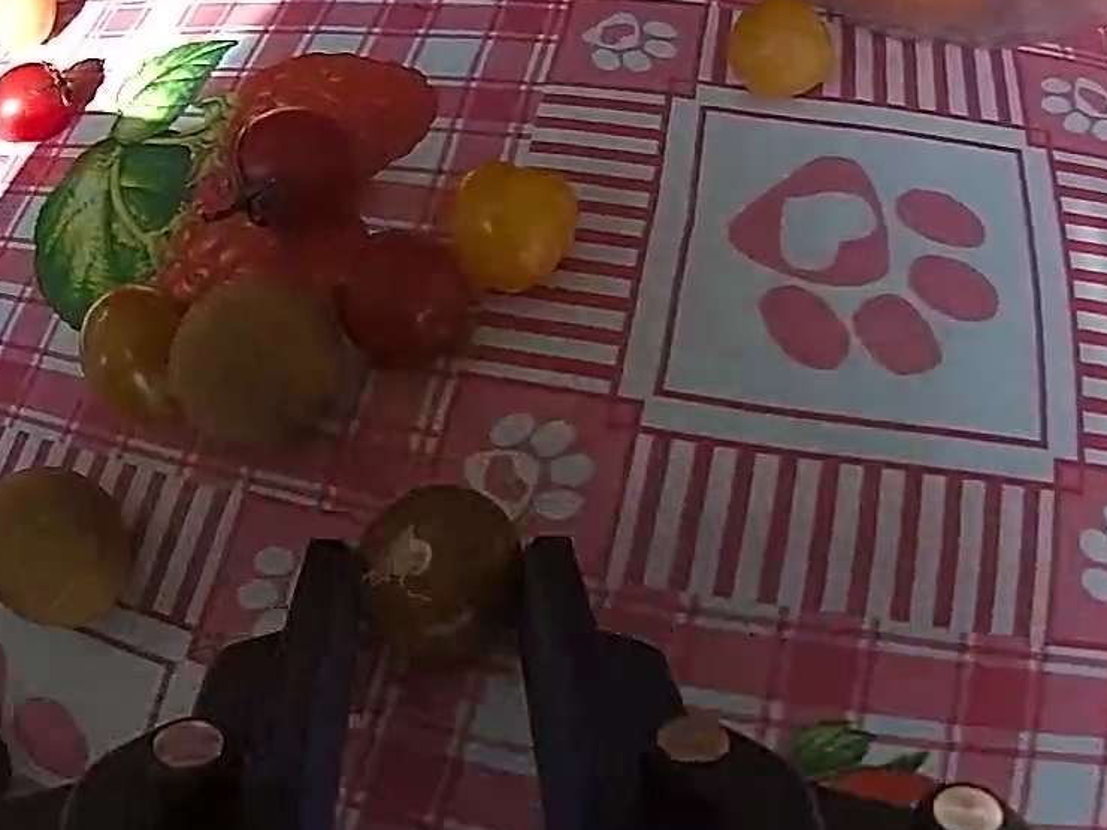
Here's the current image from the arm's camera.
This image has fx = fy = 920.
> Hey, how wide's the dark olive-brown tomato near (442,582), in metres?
0.020 m
